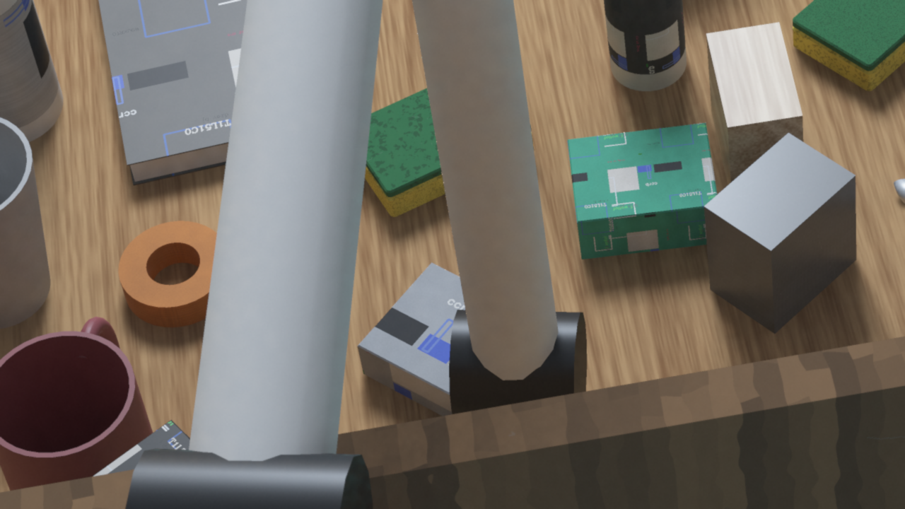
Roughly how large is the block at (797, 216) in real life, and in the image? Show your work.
True span: about 10.7 cm
Edges: (714, 292), (848, 171)
Span in the image = sqrt((848 - 714)^2 + (292 - 171)^2) = 181 px
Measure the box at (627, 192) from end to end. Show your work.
True span: about 8.1 cm
Edges: (574, 199), (715, 182)
Span in the image = sqrt((715 - 574)^2 + (199 - 182)^2) = 142 px
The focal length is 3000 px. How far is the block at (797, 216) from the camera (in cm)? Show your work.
Depth = focal length * true span / span in the image = 3000 * 10.7 / 181 = 177.3 cm
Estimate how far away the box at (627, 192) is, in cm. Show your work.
Depth = focal length * true span / span in the image = 3000 * 8.1 / 142 = 171.1 cm
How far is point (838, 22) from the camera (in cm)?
180.2
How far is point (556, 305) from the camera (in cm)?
172.1
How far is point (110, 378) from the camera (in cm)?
162.1
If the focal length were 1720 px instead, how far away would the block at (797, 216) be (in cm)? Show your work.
Depth = focal length * true span / span in the image = 1720 * 10.7 / 181 = 101.7 cm
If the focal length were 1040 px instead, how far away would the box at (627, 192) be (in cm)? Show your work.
Depth = focal length * true span / span in the image = 1040 * 8.1 / 142 = 59.3 cm
